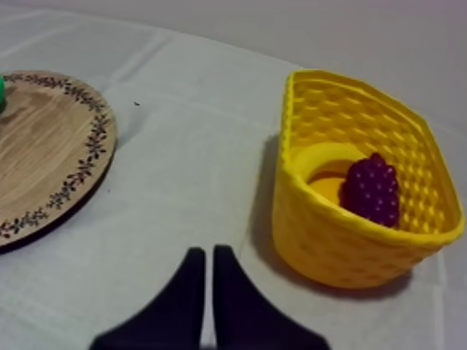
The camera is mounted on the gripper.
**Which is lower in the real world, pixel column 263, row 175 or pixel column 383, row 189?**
Pixel column 263, row 175

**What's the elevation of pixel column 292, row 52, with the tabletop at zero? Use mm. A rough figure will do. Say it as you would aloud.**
Twenty-one millimetres

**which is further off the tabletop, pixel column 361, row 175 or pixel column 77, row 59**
Pixel column 361, row 175

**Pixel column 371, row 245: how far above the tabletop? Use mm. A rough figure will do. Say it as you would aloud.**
Eighty-four millimetres

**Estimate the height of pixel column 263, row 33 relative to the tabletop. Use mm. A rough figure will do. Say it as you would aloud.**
Thirty-nine millimetres

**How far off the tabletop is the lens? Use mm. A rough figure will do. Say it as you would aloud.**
Two hundred seventy-one millimetres

